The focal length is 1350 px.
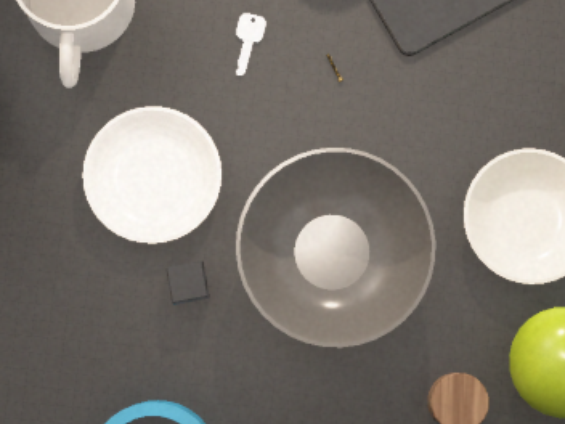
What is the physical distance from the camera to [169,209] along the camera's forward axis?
106.8 centimetres

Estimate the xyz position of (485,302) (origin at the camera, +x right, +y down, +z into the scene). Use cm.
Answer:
(16.1, 7.2, 106.9)

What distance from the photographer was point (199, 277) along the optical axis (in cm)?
103.9

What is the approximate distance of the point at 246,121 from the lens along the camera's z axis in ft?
3.546

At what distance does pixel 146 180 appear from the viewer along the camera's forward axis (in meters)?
1.070

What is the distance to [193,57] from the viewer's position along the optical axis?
3.562 ft

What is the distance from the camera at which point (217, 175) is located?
1.057 meters

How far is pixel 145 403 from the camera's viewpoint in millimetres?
1008

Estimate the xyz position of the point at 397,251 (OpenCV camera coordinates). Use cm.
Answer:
(9.0, 3.1, 105.8)

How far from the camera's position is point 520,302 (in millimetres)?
1069

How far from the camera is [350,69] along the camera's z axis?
3.566ft

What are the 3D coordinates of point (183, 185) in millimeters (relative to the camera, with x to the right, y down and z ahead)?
(-78, -21, 1070)
